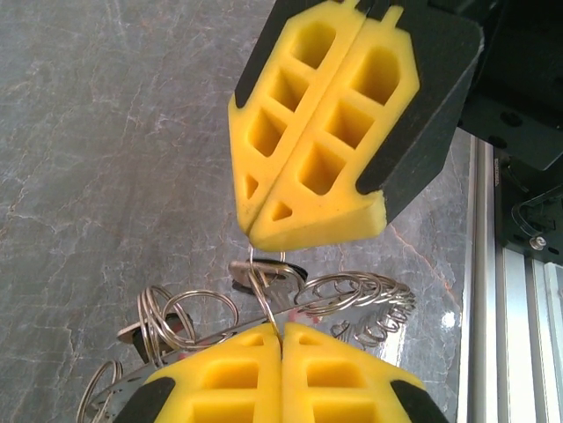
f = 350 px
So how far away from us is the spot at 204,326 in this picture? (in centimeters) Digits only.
25.7
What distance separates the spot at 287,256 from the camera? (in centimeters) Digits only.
29.9
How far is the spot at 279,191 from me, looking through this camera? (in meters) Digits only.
0.090
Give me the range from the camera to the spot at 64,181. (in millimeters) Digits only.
304
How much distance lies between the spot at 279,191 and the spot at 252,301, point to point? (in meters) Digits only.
0.200
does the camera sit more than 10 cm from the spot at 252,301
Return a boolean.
True
